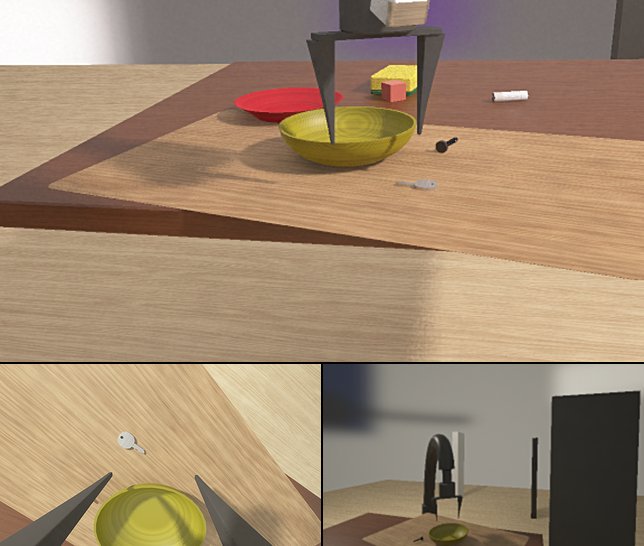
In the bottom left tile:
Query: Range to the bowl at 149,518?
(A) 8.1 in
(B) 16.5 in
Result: A
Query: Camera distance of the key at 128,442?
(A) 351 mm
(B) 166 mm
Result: B
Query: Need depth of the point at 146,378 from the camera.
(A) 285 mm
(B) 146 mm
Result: B
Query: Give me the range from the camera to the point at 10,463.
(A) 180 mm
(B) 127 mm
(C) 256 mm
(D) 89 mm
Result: A
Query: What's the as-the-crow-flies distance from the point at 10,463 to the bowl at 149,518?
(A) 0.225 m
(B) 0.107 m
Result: A
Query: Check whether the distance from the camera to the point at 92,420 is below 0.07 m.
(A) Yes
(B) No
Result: B
